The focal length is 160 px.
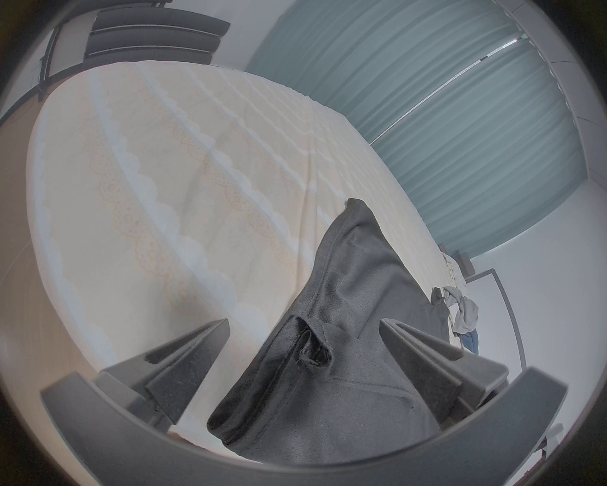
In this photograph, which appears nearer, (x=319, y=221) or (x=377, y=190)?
(x=319, y=221)

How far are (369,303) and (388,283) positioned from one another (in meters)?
0.070

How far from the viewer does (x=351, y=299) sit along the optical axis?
15.4 centimetres

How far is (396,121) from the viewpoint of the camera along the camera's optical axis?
1094mm

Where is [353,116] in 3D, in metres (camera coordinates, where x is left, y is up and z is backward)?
(-0.464, 1.150, -1.219)

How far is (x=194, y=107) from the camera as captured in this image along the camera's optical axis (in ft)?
0.454

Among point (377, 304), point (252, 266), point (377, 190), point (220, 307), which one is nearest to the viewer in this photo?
point (220, 307)

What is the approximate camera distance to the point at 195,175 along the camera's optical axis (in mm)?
111

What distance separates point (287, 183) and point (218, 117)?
12.6cm

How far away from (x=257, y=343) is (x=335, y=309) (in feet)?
0.238

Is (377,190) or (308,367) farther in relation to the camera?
(377,190)

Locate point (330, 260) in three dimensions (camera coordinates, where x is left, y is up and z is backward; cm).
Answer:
(-2.8, -1.7, -16.5)

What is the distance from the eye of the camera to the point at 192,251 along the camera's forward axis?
0.296ft

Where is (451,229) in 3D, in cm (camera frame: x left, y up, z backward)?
(-159.3, 14.8, -137.1)

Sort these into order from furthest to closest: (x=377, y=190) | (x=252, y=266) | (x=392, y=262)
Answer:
(x=377, y=190)
(x=392, y=262)
(x=252, y=266)

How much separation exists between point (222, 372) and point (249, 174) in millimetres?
162

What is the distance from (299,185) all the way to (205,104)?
170mm

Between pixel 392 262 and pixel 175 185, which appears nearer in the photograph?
pixel 175 185

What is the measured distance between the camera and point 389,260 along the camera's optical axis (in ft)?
0.828

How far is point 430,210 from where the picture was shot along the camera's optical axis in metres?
1.380

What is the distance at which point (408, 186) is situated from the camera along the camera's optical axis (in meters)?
1.355

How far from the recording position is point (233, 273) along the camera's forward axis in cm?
10.3

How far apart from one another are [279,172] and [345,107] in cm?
159.4
